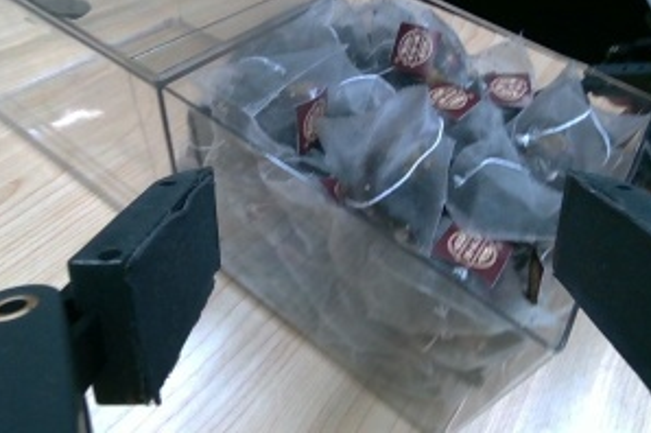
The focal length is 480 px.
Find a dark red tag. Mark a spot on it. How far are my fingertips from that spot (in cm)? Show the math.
Where the fingertips would meet: pixel (381, 202), depth ≈ 11.4 cm
Dark red tag: pixel (477, 252), depth ≈ 14.3 cm
Ahead = object depth − fingertip depth = 14.3 − 11.4 = 2.9 cm
Right of the fingertips ≈ 3.2 cm
Down from the fingertips ≈ 1.7 cm
Total distance = √(ahead² + right² + down²) = √(2.9² + 3.2² + 1.7²) = 4.6 cm
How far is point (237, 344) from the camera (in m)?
0.207
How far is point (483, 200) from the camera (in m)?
0.155
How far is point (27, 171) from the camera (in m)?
0.261
